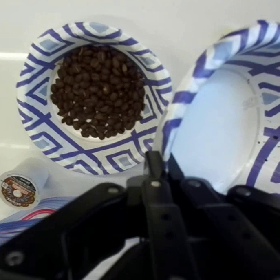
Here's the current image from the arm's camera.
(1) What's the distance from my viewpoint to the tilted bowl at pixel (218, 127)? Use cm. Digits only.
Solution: 21
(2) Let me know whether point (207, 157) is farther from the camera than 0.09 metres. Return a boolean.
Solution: true
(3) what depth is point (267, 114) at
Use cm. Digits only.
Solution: 21
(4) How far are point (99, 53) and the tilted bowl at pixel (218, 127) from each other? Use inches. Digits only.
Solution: 5
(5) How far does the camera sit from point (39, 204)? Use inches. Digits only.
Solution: 13
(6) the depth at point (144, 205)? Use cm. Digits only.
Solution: 11
